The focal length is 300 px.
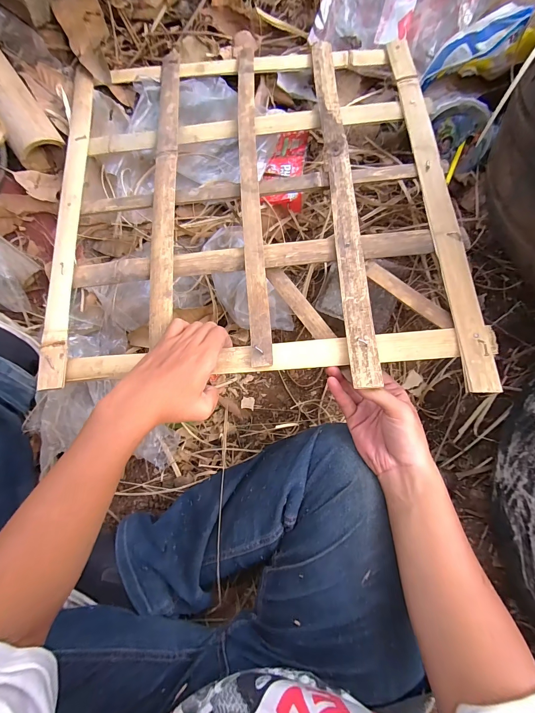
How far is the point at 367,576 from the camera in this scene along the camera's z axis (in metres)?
0.33

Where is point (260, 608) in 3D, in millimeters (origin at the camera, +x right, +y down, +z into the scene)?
(-10, 331, 395)

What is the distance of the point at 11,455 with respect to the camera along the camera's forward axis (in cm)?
42.2

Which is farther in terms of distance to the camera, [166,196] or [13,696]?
[166,196]

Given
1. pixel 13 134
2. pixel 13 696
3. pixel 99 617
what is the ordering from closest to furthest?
pixel 13 696
pixel 99 617
pixel 13 134

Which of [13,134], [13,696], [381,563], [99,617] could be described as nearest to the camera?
[13,696]

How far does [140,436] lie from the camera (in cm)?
28.6

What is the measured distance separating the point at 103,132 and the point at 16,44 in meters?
0.18

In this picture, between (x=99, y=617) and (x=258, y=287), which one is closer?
(x=258, y=287)

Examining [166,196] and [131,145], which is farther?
[131,145]

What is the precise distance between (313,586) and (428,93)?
677mm

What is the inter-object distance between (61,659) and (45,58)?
86.0cm

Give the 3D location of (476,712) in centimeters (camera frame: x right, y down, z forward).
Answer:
(16.8, 28.8, 24.3)

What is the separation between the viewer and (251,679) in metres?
0.31

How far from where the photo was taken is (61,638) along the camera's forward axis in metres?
0.36

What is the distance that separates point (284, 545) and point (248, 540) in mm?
47

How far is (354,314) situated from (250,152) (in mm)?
270

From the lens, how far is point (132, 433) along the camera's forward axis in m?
0.28

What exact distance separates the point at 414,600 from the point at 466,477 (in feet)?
0.78

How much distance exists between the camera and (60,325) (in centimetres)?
38.4

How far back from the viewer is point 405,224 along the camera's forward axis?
46.9cm

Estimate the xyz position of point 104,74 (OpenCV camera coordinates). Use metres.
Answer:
(-0.260, -0.451, 0.480)

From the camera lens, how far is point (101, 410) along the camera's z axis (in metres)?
0.28
